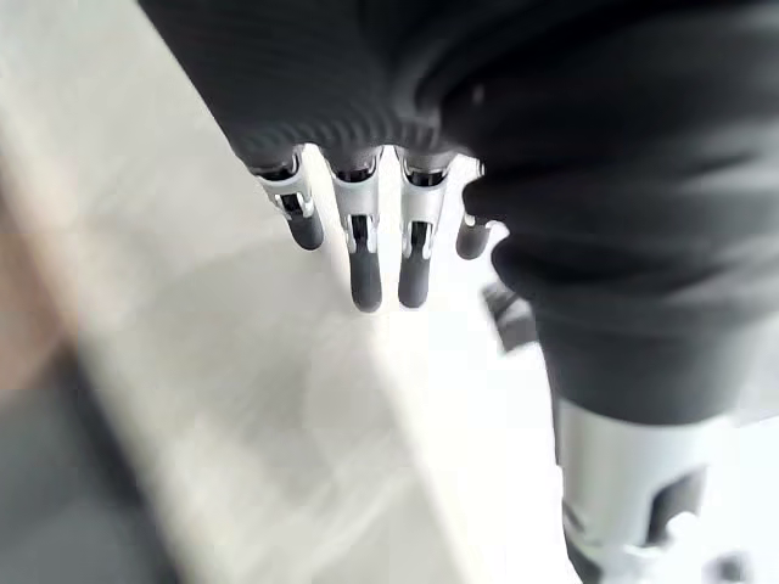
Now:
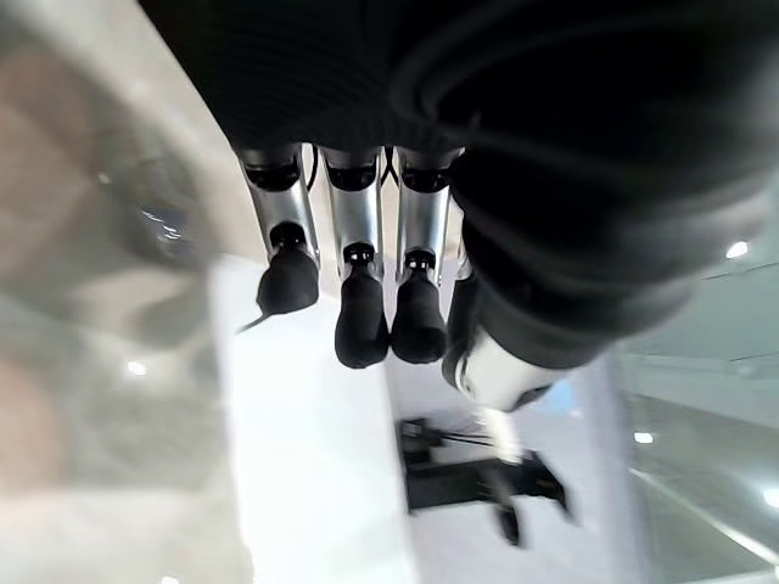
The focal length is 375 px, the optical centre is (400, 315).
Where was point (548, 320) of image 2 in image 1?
on the gripper
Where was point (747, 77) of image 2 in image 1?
on the gripper
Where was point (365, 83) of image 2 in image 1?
on the gripper
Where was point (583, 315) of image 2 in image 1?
on the gripper
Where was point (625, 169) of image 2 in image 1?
on the gripper
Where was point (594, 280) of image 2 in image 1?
on the gripper
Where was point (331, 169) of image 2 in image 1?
on the gripper
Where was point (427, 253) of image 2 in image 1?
moved
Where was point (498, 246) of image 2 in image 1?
on the gripper
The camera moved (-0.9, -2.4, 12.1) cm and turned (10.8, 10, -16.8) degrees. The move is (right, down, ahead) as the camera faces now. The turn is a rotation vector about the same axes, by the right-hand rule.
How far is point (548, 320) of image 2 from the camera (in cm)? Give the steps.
In image 1: it moves with the camera, so can't triangulate
Depth by eye ≈ 7.3 cm
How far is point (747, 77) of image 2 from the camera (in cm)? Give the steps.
In image 1: it moves with the camera, so can't triangulate
Depth by eye ≈ 3.8 cm
